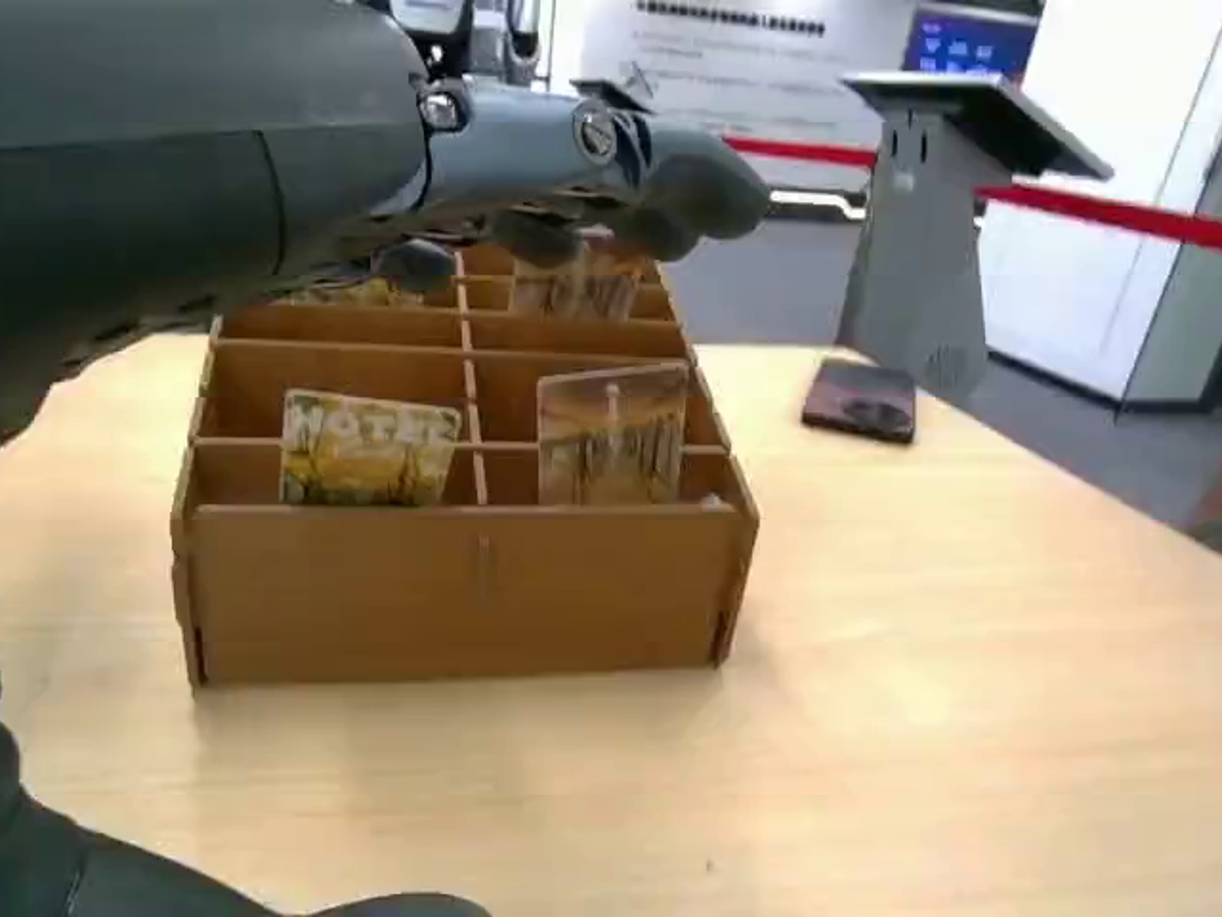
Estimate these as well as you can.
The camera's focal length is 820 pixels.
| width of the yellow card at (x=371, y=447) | 6 centimeters |
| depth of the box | 30 centimeters |
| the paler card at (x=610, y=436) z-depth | 31 centimeters |
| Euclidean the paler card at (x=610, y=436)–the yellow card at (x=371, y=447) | 9 centimeters |
